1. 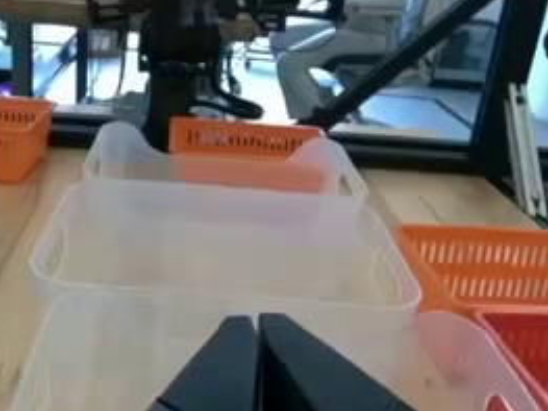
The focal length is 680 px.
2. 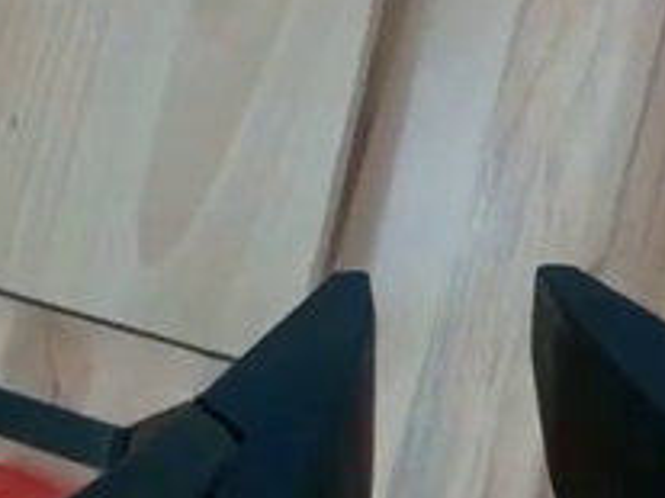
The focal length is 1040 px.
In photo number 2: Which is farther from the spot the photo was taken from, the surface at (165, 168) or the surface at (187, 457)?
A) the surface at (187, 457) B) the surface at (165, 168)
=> B
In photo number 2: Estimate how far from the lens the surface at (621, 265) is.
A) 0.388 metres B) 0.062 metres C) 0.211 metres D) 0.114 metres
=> A
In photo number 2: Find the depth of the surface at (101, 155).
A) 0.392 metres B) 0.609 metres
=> A
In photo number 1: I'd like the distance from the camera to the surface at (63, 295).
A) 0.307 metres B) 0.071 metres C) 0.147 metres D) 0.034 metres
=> A
